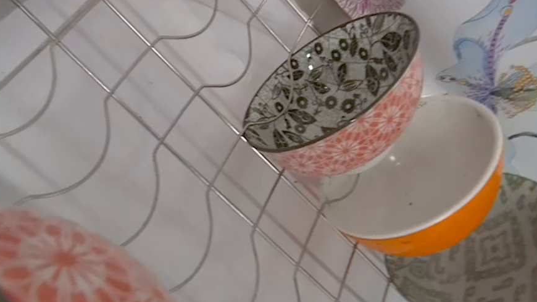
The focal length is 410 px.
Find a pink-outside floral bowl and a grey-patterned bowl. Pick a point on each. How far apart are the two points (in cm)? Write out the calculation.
Pink-outside floral bowl: at (331, 110), depth ≈ 30.1 cm
Grey-patterned bowl: at (487, 285), depth ≈ 30.2 cm
Gap in the image plane ≈ 16.6 cm
Depth gap = 30.2 − 30.1 = 0.1 cm
Straight-line distance = √(gap in the image plane² + depth gap²) = √(16.6² + 0.1²) = 16.6 cm
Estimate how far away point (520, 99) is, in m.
0.426
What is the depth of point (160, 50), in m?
0.290
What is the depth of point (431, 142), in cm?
28.9
